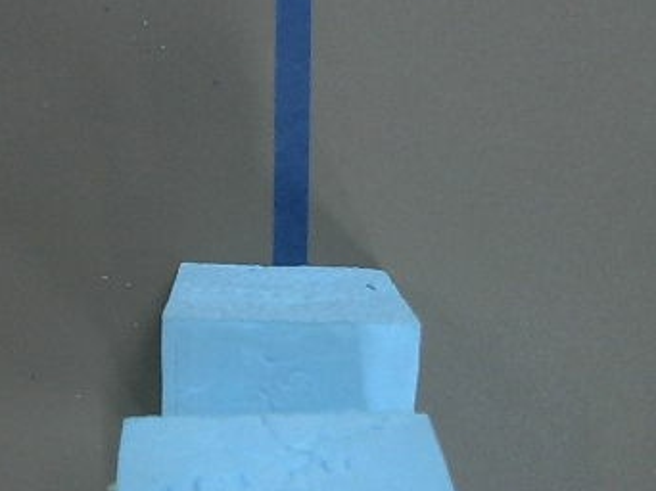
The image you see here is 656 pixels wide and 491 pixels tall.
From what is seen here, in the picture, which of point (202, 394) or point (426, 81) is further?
point (426, 81)

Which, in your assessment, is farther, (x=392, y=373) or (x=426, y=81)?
(x=426, y=81)

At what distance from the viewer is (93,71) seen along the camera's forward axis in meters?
0.243

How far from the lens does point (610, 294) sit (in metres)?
0.269

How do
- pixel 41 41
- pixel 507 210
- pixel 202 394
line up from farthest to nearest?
1. pixel 507 210
2. pixel 41 41
3. pixel 202 394

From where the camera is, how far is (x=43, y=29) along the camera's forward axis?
0.239m

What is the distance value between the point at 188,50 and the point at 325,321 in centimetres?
9.1

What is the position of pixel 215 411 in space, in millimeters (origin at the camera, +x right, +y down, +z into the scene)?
(-25, 37, 202)

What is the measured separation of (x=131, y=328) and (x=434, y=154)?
0.101m

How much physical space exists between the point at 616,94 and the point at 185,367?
14.5 cm

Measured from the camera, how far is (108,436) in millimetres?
265

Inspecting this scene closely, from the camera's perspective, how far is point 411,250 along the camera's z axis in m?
0.261

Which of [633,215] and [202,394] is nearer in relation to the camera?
[202,394]

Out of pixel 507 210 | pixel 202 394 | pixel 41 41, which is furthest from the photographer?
pixel 507 210

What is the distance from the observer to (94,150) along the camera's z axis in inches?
9.74

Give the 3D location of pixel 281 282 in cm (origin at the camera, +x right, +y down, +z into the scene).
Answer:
(-1.3, 1.0, 23.7)

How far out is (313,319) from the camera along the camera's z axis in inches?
8.04

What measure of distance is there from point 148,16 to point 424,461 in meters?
0.145

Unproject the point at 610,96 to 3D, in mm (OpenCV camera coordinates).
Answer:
(79, -42, 258)

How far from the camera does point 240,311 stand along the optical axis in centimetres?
20.7

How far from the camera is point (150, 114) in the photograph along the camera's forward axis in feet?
0.810

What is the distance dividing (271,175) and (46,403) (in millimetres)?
95

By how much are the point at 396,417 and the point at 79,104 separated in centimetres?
13.2
